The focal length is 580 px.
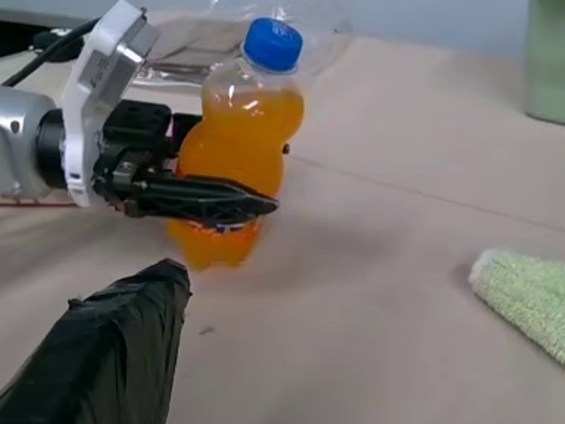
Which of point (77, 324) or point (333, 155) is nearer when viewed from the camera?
point (77, 324)

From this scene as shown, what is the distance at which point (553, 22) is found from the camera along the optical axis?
477mm

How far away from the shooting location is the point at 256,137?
320 millimetres

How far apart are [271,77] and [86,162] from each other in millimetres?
108

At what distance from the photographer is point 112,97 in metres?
0.323

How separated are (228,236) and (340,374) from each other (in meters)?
0.113

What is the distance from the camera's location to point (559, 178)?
1.469 ft

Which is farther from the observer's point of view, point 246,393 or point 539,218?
point 539,218

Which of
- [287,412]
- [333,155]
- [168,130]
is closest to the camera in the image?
[287,412]

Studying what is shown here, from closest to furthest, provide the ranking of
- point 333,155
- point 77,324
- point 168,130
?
point 77,324 → point 168,130 → point 333,155

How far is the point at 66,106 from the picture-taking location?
12.30 inches

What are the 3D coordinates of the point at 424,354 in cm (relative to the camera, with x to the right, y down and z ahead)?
(7.4, 7.4, 29.6)

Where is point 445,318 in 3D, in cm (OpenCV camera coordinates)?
(9.2, 6.0, 31.9)

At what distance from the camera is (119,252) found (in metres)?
0.385

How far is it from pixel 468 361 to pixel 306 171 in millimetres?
224

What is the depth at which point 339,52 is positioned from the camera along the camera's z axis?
0.730m

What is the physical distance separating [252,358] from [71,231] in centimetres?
17.8

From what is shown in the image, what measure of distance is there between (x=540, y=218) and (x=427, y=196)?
0.082 m

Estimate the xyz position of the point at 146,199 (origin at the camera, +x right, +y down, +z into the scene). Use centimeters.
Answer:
(-7.1, -0.6, 31.6)

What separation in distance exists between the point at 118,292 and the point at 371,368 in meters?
0.225

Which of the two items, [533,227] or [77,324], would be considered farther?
[533,227]

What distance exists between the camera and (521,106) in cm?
57.9

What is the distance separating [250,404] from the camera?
27.4cm
